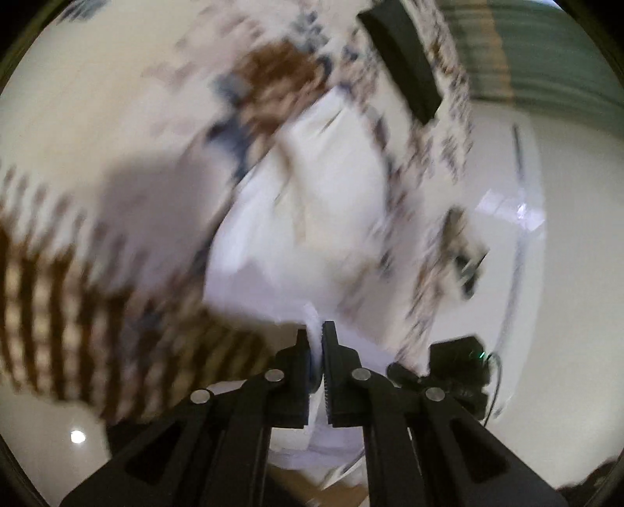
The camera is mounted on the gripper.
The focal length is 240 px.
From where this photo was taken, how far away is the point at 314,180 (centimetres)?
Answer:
26.4 centimetres
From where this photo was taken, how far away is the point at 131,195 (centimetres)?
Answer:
13.0 centimetres
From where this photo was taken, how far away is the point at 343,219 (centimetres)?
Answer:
31.5 centimetres
